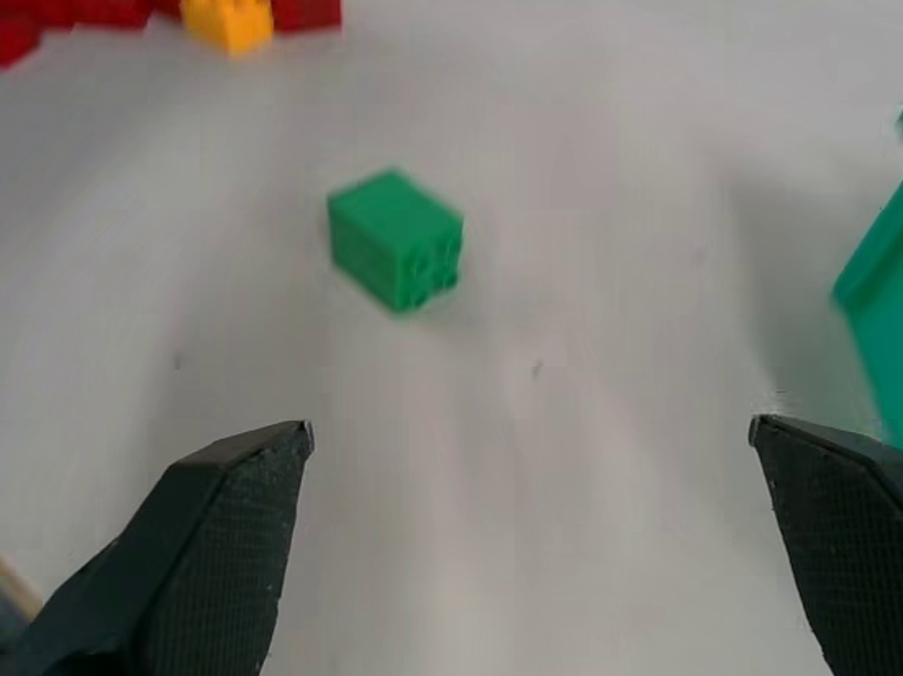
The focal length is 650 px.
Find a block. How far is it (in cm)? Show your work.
Position in the image: (397, 243)
Edges: (340, 190), (453, 287)
Apparent size = √((453 - 340)² + (287 - 190)²) = 149 px
Real size ≈ 5.5 cm
Distance = focal length · real size / apparent size = 650 · 5.5 / 149 = 24.0 cm
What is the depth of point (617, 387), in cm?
23.6
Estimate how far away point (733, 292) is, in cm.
28.3
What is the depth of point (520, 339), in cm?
24.5
